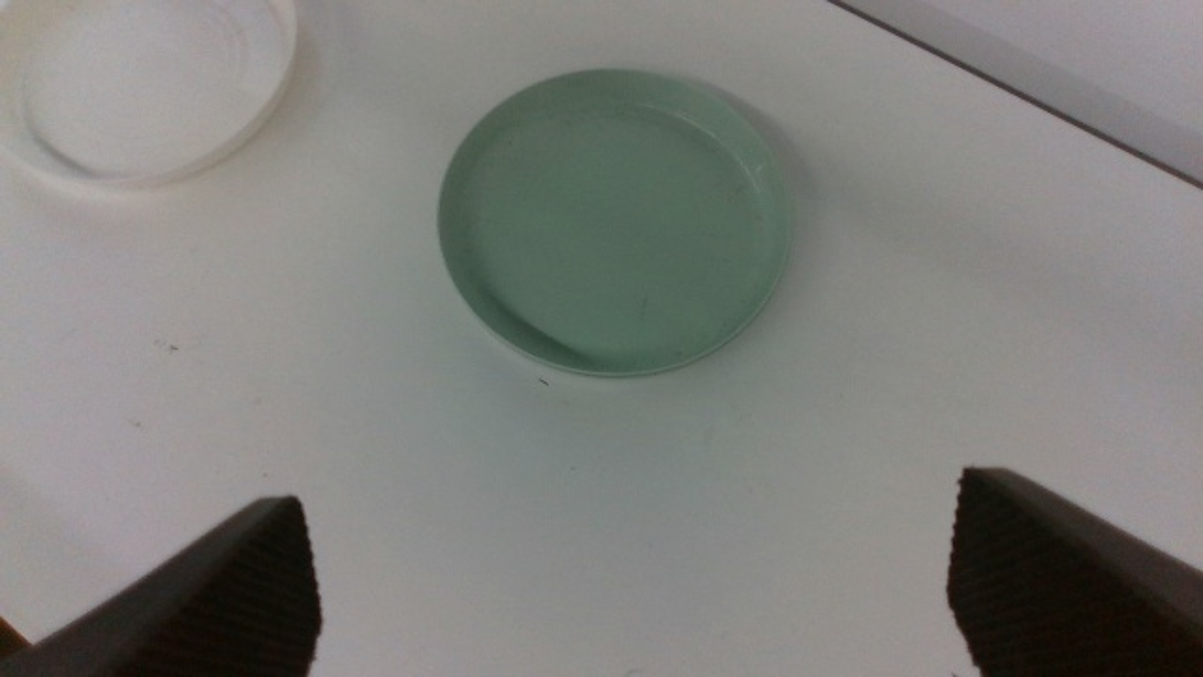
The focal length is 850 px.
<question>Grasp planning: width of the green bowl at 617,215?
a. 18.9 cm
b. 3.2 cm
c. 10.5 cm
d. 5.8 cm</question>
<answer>a.</answer>
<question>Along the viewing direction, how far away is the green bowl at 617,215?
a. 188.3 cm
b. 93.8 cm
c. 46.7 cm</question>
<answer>c.</answer>
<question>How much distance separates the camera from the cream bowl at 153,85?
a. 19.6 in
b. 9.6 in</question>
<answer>a.</answer>
